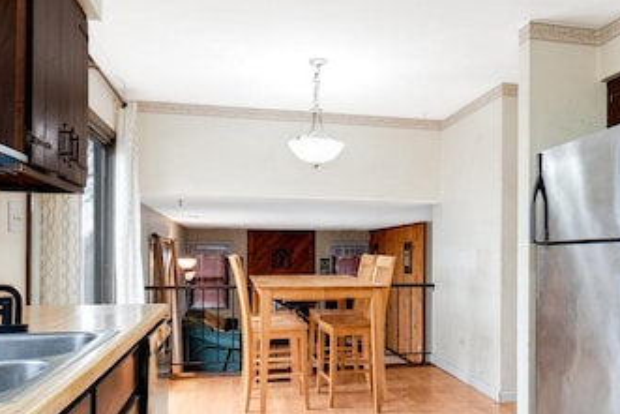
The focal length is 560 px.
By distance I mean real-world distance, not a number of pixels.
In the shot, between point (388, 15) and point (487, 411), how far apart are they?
260 cm

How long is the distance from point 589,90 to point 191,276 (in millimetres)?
6857

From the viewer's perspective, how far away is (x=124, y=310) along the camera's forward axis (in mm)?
2297

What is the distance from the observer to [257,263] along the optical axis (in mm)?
8966

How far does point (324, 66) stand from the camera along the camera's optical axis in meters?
3.84

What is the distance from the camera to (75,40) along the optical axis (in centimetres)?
228

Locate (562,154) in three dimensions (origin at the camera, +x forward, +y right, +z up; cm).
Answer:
(259, 123, 25)

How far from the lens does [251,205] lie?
211 inches

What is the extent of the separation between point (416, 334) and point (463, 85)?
252 centimetres

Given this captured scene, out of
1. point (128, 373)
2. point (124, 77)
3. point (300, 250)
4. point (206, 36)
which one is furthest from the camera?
point (300, 250)

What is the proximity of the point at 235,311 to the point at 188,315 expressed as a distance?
2562 mm

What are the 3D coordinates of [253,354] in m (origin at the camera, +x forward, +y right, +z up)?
(3.90, -0.38, -1.05)

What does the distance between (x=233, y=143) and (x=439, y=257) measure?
213 cm

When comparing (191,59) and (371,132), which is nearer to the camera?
(191,59)

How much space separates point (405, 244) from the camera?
246 inches

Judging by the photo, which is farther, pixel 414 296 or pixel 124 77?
pixel 414 296

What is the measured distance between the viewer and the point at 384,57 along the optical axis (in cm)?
365

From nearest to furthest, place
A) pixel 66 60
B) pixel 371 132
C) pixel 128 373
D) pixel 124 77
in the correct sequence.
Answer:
pixel 128 373 < pixel 66 60 < pixel 124 77 < pixel 371 132

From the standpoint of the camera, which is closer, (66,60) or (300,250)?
(66,60)

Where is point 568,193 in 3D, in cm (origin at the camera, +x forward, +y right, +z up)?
(254, 124, 6)

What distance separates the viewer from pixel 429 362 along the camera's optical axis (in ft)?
16.9

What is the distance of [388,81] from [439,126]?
120 cm

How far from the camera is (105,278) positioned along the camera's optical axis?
4445mm
